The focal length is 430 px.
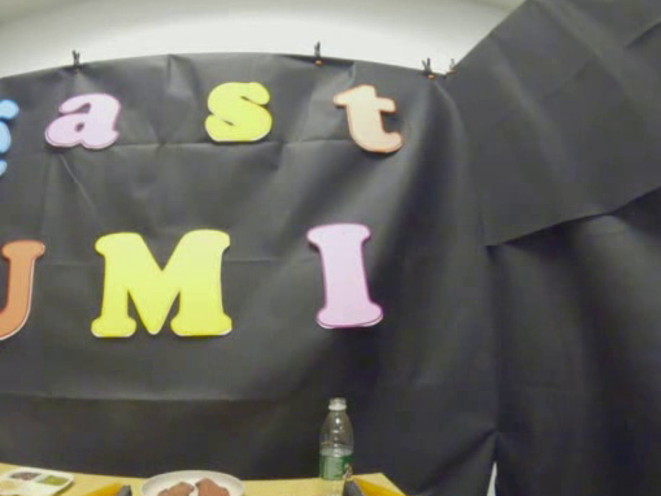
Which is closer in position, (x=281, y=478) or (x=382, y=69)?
(x=281, y=478)

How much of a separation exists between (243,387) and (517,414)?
722mm

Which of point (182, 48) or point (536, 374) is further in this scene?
point (182, 48)

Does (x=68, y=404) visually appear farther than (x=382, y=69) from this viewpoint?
No

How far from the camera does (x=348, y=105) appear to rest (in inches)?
48.75

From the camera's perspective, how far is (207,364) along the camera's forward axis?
2.958 ft

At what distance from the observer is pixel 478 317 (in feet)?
3.500

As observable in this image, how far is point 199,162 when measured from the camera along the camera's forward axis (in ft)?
3.506

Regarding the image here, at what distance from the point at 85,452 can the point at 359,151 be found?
3.820ft

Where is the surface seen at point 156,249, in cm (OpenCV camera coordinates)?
(-42.8, -0.4, 97.6)

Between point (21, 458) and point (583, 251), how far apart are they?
145.0 centimetres

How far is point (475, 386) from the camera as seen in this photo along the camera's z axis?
1007 millimetres

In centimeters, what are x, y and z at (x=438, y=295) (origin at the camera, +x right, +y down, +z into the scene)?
(28.7, 12.9, 107.0)

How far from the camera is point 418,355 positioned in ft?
3.325

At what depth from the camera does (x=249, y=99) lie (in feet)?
3.879

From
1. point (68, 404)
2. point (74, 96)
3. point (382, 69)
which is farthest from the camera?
point (382, 69)

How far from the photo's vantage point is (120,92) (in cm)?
108.1

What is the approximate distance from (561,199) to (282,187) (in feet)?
2.359

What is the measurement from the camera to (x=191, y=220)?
101.9cm

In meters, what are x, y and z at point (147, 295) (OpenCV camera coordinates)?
(-0.440, 0.122, 0.932)

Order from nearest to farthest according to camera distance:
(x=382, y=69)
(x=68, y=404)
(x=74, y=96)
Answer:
1. (x=68, y=404)
2. (x=74, y=96)
3. (x=382, y=69)

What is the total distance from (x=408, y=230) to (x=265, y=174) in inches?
16.28

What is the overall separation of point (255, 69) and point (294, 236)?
0.666m
